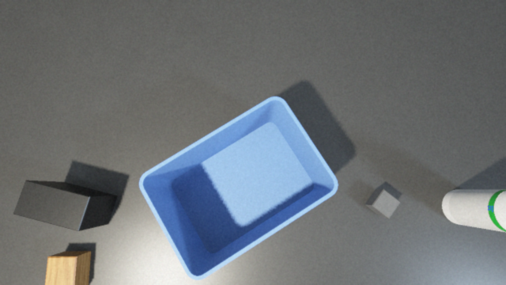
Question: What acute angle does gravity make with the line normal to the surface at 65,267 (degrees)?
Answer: 0 deg

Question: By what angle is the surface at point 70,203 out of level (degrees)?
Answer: 0 deg

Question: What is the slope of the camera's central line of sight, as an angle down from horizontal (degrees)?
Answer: 80 deg

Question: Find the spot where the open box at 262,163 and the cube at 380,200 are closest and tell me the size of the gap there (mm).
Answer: 75 mm

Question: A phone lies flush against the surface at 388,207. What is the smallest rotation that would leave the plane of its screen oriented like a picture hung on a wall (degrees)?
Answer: 90 deg

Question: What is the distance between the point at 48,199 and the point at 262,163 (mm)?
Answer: 282 mm

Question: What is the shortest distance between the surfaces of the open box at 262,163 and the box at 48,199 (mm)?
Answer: 78 mm

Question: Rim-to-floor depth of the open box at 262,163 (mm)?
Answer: 111 mm

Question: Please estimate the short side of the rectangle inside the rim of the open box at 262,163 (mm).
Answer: 123 mm

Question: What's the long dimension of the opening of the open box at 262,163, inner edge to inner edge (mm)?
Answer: 184 mm

